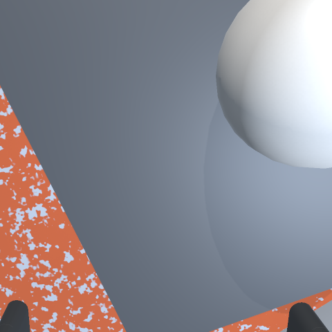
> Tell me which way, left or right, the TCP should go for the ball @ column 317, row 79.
right
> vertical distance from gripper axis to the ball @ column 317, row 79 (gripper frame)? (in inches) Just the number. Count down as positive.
-3.2
